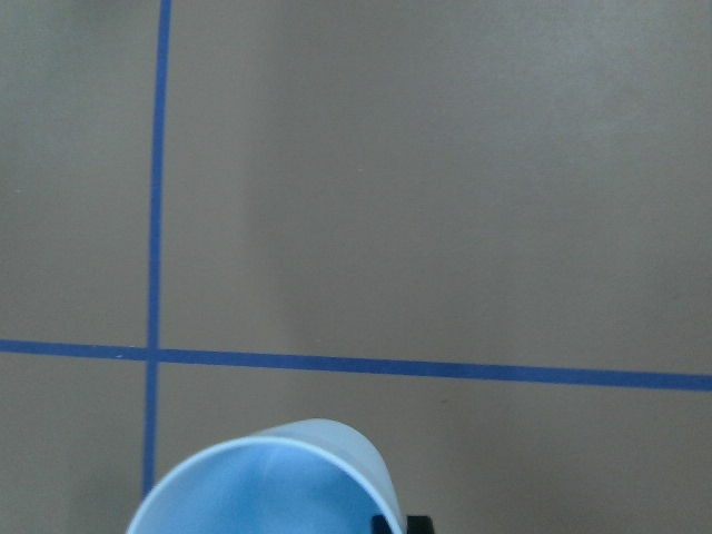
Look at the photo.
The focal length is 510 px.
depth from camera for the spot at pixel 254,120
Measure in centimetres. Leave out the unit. 38.6
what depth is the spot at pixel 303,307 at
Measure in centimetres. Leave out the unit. 36.9
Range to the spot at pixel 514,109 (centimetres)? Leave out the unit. 35.0
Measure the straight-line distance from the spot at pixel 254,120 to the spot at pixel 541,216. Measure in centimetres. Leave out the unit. 21.8
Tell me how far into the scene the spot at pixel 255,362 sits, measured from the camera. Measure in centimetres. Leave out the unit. 37.1
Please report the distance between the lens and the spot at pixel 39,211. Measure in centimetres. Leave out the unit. 41.5
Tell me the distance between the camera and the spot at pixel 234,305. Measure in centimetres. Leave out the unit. 37.8
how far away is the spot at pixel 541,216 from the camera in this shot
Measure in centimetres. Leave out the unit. 34.1
